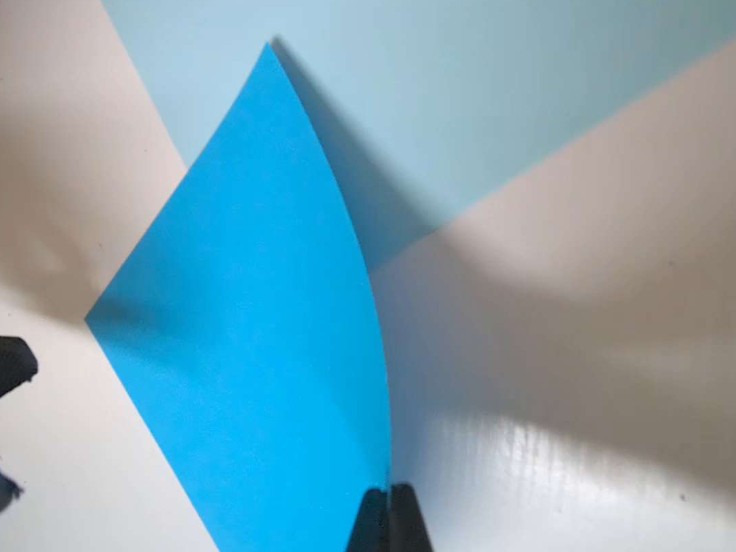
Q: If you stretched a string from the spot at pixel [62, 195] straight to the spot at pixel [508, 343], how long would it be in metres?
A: 0.165
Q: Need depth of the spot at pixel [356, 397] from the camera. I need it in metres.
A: 0.130
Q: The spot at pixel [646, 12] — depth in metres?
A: 0.083
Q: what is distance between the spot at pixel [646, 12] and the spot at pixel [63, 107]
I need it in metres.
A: 0.176
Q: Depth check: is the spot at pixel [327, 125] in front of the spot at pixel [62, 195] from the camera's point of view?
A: Yep
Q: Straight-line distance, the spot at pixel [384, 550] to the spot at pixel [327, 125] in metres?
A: 0.088
